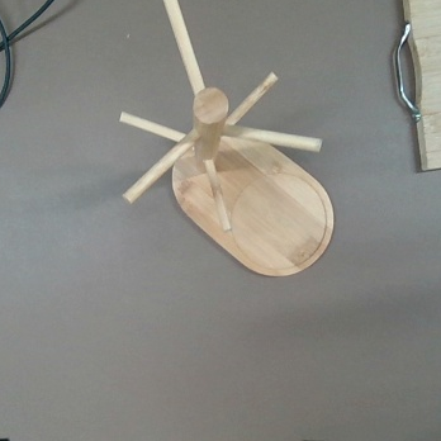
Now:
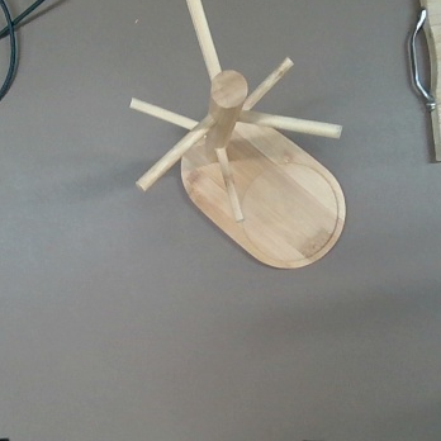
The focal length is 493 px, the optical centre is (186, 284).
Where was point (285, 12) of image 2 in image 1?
[273, 26]
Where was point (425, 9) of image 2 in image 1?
[409, 23]
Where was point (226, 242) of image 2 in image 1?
[217, 251]
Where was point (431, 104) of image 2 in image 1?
[416, 115]
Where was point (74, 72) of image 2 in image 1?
[67, 86]
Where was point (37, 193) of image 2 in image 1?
[32, 203]
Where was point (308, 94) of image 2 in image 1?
[296, 106]
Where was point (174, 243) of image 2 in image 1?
[166, 252]
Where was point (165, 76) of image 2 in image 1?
[156, 89]
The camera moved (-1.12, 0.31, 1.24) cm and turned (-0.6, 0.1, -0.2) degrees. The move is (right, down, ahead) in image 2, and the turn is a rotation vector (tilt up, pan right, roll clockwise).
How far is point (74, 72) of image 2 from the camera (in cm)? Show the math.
Same point in image 1: (67, 86)
Lens distortion: small
With the camera's turn undone = (67, 86) rotated by (0.6, -0.1, 0.2) degrees = (66, 79)
Parallax in x = 66 - 74 = -8 px, too small to triangulate
Depth by eye: about 59.7 cm
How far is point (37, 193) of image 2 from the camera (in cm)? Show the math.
Same point in image 1: (32, 203)
Lens distortion: small
With the camera's turn undone = (32, 203) rotated by (0.6, -0.1, 0.2) degrees = (31, 197)
Parallax in x = 31 - 37 = -6 px, too small to triangulate
Depth by eye: about 61.5 cm
